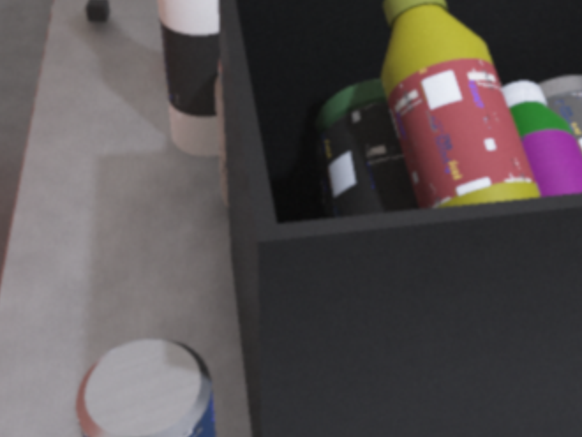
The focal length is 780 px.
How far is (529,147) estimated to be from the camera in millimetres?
370

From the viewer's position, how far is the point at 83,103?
0.691m

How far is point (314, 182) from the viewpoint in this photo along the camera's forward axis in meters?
0.516

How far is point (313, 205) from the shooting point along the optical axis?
1.739ft

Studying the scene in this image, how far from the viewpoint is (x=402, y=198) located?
1.217 ft

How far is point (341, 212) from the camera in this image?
1.273ft

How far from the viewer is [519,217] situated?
0.919 feet

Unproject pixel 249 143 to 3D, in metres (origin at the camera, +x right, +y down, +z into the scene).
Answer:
(-0.016, -0.029, 0.306)

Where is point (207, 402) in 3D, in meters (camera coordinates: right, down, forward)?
(-0.033, 0.074, 0.329)

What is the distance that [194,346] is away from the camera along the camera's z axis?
0.508m

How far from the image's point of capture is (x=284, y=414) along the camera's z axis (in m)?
0.345
